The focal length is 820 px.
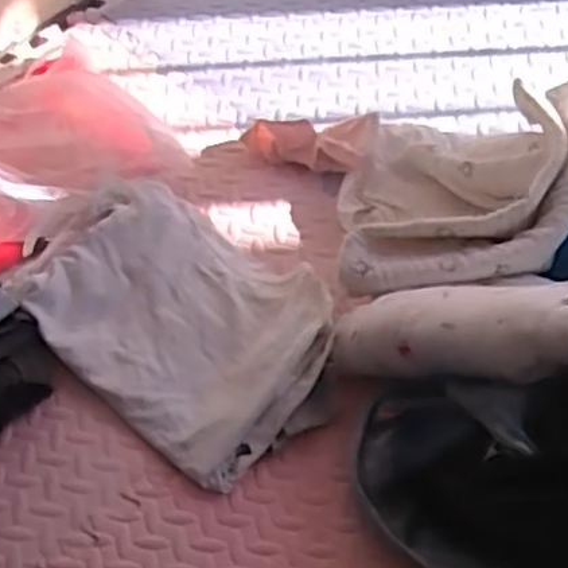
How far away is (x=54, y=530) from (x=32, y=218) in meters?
0.338

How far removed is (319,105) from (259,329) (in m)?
0.365

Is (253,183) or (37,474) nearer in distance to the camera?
(37,474)

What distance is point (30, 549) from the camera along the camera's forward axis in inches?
26.84

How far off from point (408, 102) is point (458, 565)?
60.1cm

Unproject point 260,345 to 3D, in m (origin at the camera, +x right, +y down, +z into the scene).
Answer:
(-0.023, 0.060, 0.782)

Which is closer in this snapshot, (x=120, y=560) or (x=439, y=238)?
(x=120, y=560)

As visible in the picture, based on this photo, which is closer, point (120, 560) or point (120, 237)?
point (120, 560)

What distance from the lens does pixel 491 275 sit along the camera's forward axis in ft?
2.567

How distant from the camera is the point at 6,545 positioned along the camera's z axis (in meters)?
0.683

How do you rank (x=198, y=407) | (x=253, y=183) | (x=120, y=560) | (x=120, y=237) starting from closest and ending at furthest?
(x=120, y=560)
(x=198, y=407)
(x=120, y=237)
(x=253, y=183)

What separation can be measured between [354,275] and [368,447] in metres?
0.170

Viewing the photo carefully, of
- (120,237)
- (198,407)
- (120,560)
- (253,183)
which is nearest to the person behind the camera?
(120,560)

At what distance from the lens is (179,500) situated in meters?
0.715

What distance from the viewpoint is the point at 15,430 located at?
74.6 cm

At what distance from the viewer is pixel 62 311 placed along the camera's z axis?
31.89 inches

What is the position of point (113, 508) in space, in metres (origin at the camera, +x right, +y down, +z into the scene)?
(-0.151, 0.199, 0.708)

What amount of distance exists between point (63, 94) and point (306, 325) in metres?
0.375

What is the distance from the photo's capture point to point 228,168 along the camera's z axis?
97.0 cm

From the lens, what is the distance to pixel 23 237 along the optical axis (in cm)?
88.2

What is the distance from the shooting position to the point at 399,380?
29.76 inches

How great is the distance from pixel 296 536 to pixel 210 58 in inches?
25.37

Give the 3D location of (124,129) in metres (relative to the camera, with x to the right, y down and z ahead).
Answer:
(-0.176, -0.167, 0.921)
